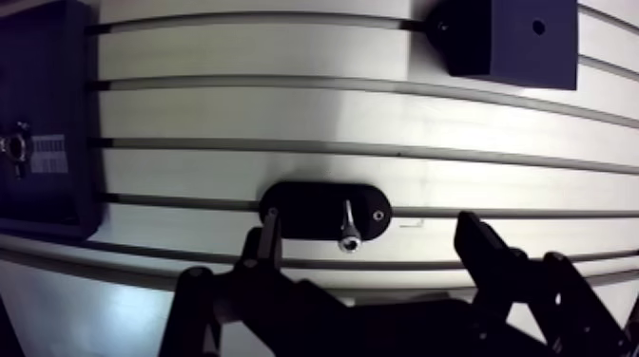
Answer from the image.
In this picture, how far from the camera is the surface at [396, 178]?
Approximately 285 millimeters.
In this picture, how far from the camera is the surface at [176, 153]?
Approximately 283 millimeters.
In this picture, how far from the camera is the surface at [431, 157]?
Approximately 285 millimeters.
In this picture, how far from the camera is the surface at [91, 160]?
Approximately 284 millimeters.
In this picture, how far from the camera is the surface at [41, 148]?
Approximately 277 millimeters.
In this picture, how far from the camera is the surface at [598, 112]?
Approximately 266 millimeters.
